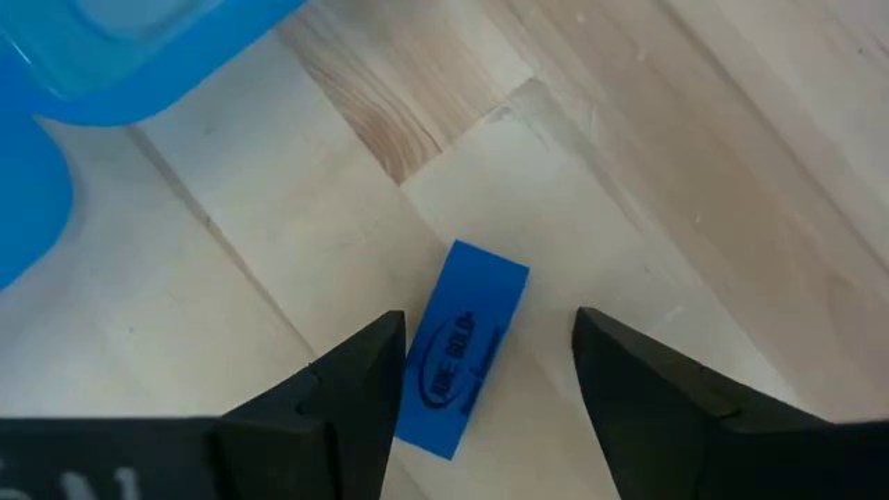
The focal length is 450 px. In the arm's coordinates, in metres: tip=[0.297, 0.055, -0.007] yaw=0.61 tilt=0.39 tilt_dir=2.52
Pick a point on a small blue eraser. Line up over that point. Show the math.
Small blue eraser: at (463, 346)
Going straight down, the gripper lands at: (490, 328)
Offset right in the picture: about -0.006 m
Offset up in the picture: about -0.004 m
Picture right, in the arm's axes = (cos(yaw), sin(yaw)) = (cos(0.61), sin(0.61)) = (0.820, 0.573)
Picture up, in the arm's axes = (-sin(yaw), cos(yaw)) = (-0.573, 0.820)
Move = offset right * picture right + offset up * picture up = -0.006 * (0.820, 0.573) + (-0.004) * (-0.573, 0.820) = (-0.003, -0.007) m
New position = tip + move = (0.297, 0.055) + (-0.003, -0.007) = (0.294, 0.048) m
Distance to move = sqrt((-0.003)^2 + (-0.007)^2) = 0.008 m
Lined up before moving (within 0.02 m)? 0.008 < 0.02, so yes
